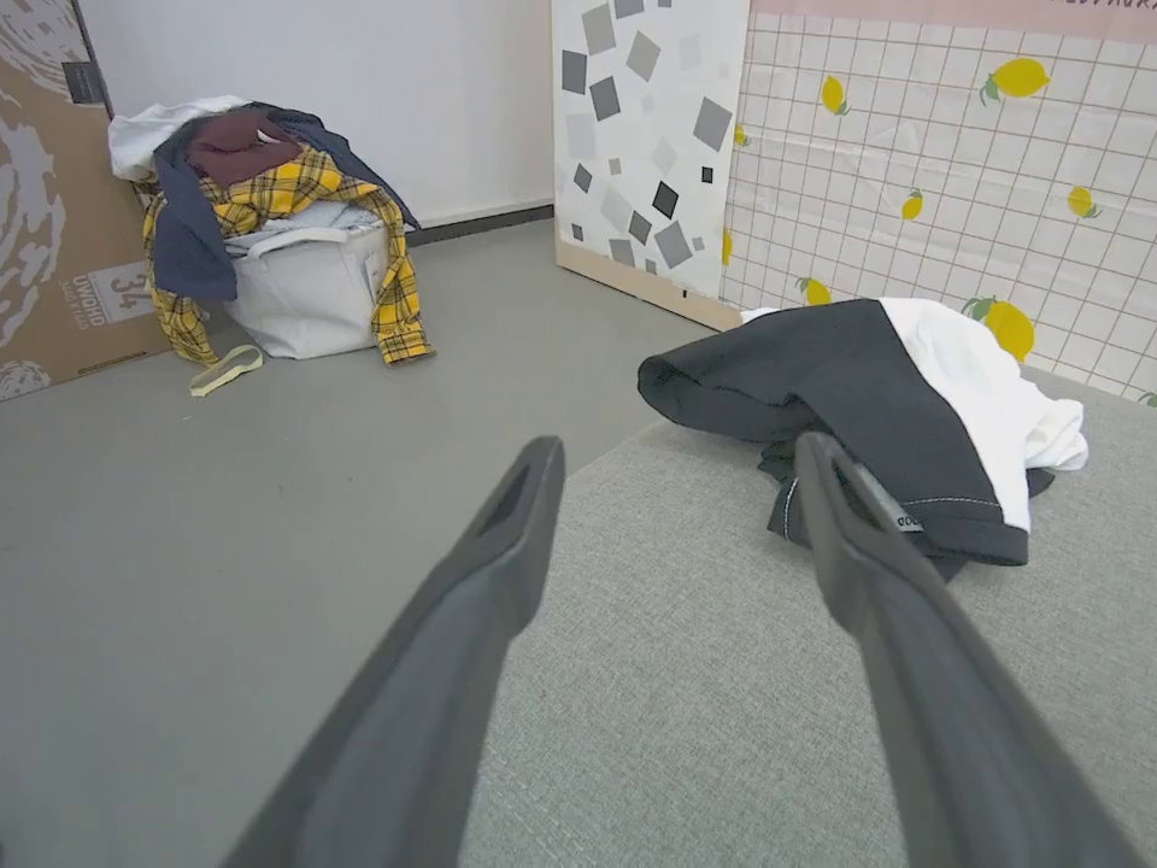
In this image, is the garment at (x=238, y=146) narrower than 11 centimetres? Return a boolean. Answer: False
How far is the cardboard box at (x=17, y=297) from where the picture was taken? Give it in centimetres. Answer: Its depth is about 93.9 centimetres.
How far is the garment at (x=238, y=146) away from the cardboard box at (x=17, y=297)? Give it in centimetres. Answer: I get 45.0 centimetres.
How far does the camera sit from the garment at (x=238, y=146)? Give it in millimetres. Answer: Around 943 millimetres.
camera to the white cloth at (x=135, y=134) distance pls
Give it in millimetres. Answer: I'd estimate 894 millimetres.
